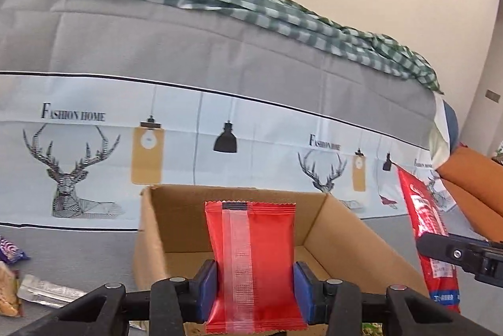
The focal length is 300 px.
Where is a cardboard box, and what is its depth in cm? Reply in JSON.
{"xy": [334, 242], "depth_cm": 43.5}
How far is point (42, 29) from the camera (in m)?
0.362
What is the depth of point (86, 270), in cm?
32.7
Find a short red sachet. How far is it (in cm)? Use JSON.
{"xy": [250, 235], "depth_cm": 15.9}
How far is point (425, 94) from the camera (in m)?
1.016
